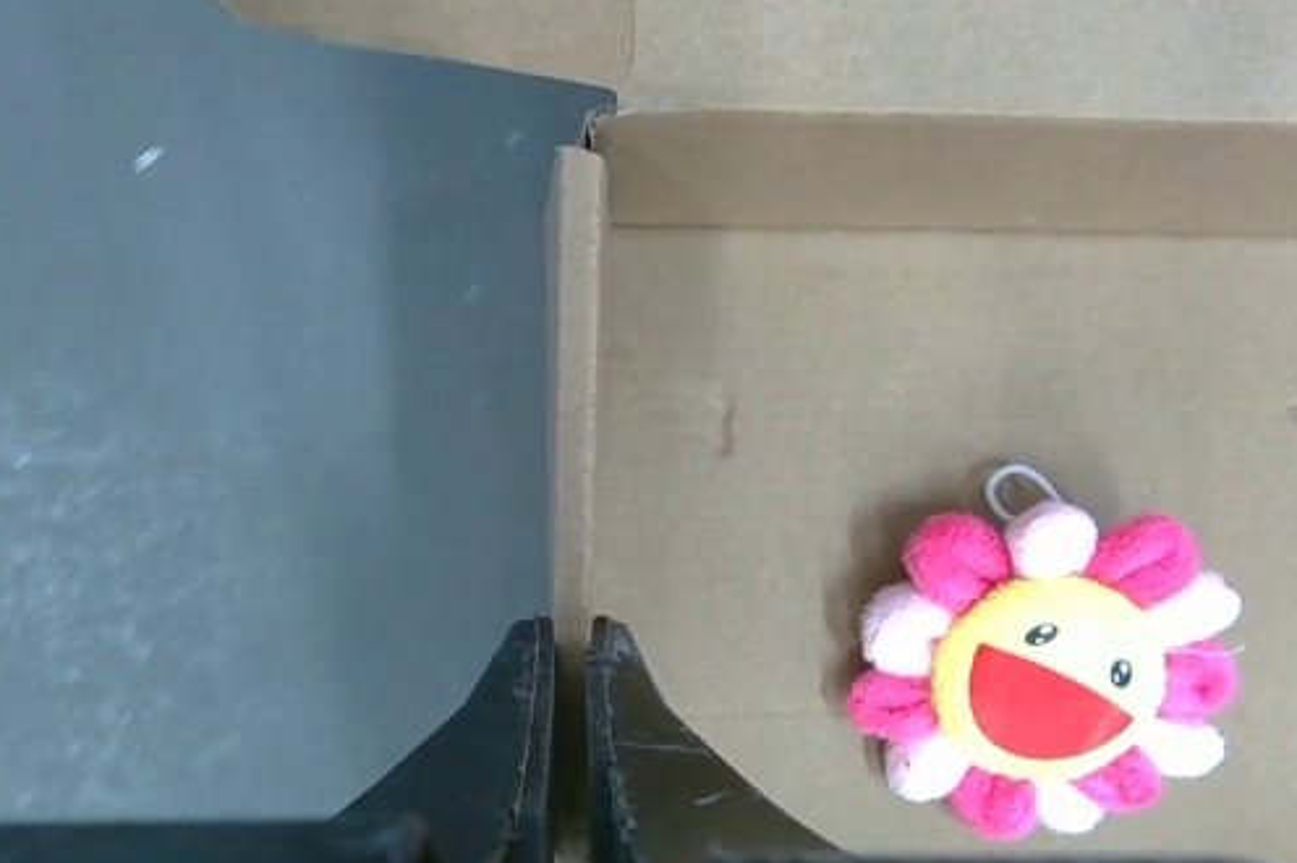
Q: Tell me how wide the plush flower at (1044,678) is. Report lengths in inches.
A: Probably around 2.5 inches.
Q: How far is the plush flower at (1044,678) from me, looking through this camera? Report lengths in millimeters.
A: Looks like 177 millimeters.
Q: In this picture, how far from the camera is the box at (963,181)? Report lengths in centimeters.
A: I'd estimate 15.2 centimeters.
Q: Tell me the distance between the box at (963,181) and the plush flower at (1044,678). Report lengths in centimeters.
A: That's roughly 8.5 centimeters.
